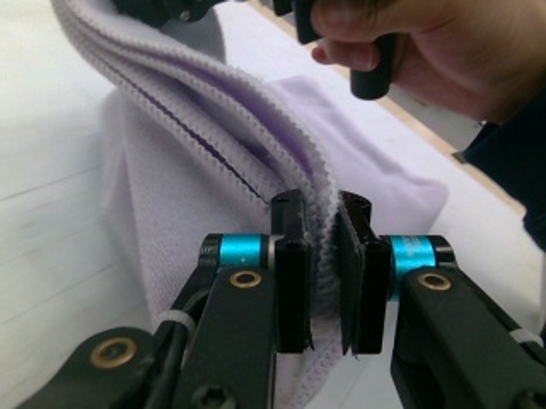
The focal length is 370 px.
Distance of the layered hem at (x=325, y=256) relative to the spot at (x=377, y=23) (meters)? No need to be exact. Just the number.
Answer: 0.11
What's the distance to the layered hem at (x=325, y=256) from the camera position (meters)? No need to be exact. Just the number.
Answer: 0.10
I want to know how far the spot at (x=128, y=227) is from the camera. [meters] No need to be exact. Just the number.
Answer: 0.18
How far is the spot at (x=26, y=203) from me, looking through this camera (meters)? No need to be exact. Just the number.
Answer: 0.18
